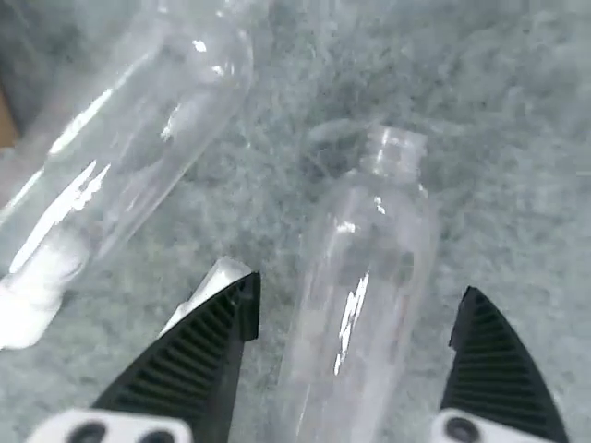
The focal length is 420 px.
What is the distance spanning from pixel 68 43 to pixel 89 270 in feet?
0.274

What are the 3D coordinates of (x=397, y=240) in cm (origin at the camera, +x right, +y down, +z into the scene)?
(3.6, 0.7, 15.8)

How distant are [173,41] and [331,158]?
2.63 inches

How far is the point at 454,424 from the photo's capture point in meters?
0.074

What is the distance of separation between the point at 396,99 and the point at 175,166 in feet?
0.273

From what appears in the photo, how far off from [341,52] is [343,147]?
0.105ft

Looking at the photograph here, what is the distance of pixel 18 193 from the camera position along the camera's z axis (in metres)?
0.156

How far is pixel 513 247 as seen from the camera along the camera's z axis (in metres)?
0.165

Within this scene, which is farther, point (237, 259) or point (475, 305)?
point (237, 259)

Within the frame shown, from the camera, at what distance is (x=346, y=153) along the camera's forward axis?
153mm

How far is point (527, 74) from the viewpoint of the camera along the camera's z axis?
0.146m

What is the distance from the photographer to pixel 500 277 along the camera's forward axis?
16.9 centimetres

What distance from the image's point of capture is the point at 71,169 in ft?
0.503

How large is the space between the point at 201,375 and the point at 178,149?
3.44 inches

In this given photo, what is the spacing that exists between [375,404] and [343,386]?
0.019 metres

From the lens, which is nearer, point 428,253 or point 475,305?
point 475,305

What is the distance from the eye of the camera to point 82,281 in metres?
0.167

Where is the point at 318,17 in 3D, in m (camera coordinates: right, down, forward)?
(0.005, -0.069, 0.140)

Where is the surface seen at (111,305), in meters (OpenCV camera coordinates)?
(-0.078, 0.034, 0.170)

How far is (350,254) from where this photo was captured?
0.522ft
